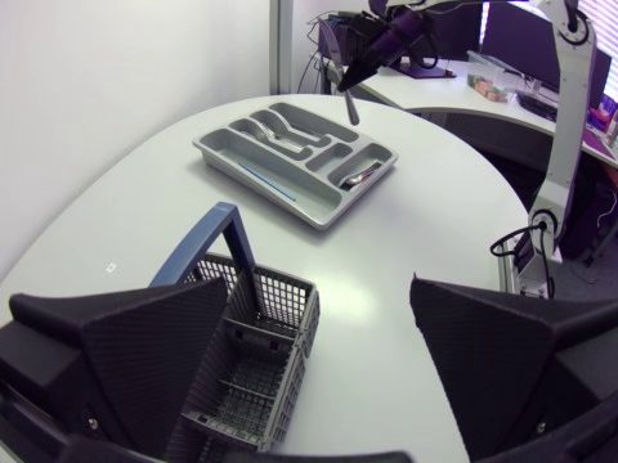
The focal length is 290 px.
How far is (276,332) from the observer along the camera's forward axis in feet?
1.13

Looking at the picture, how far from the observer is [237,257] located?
0.27 m

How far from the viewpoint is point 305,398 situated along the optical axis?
30.3 cm

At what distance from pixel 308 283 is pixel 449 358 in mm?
208

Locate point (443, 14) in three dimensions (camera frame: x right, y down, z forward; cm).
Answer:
(61.5, -98.3, 95.6)

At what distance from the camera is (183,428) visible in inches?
7.66

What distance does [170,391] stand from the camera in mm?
64

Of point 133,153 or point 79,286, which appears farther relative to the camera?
point 133,153

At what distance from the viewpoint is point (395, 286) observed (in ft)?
1.35

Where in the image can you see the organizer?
[305,211]

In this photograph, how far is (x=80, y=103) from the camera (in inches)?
18.41

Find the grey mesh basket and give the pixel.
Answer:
(264, 315)

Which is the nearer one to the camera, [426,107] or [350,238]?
[350,238]

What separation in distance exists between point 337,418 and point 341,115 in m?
0.76

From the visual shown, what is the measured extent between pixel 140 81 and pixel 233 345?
28.16 inches

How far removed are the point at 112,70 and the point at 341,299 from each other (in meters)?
0.72

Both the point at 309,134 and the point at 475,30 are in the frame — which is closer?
the point at 309,134

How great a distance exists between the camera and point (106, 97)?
0.53m

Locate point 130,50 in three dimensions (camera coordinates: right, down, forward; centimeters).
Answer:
(-46.2, -44.7, 53.3)
